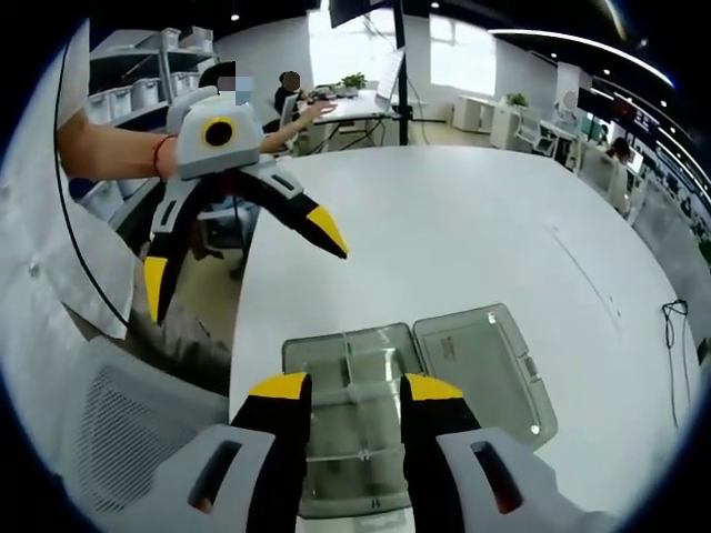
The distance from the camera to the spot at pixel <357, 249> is 340mm.
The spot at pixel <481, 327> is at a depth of 212mm.
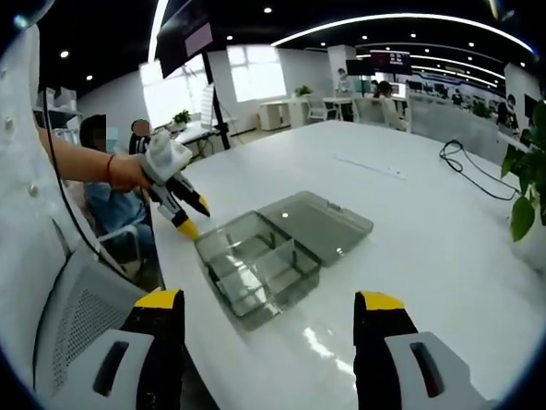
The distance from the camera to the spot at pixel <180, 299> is 133mm.
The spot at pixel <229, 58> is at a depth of 4075mm.
